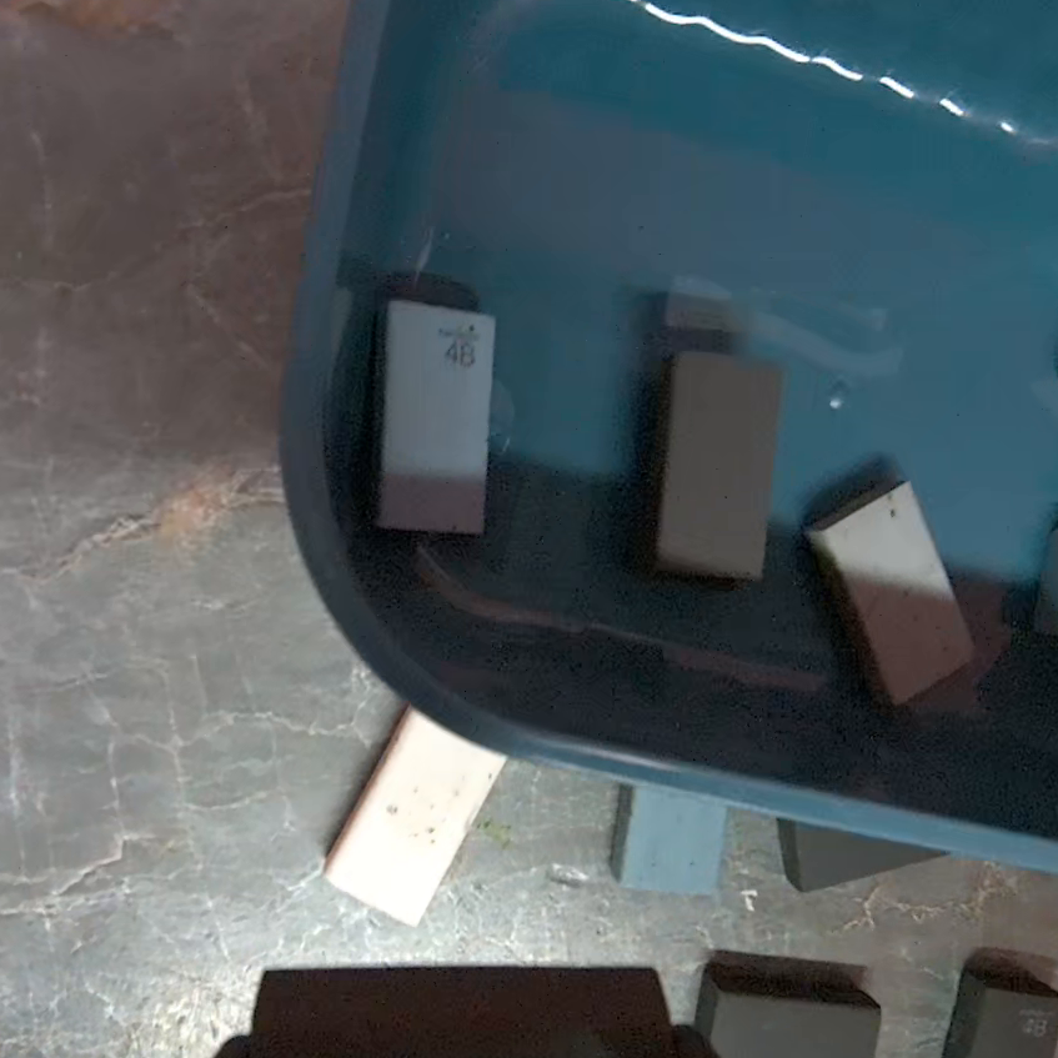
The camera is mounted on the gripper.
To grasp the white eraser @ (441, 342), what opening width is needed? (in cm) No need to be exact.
2

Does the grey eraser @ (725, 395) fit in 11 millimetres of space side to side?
nope

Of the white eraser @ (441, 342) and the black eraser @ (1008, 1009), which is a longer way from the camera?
black eraser

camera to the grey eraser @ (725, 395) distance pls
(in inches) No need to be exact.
7

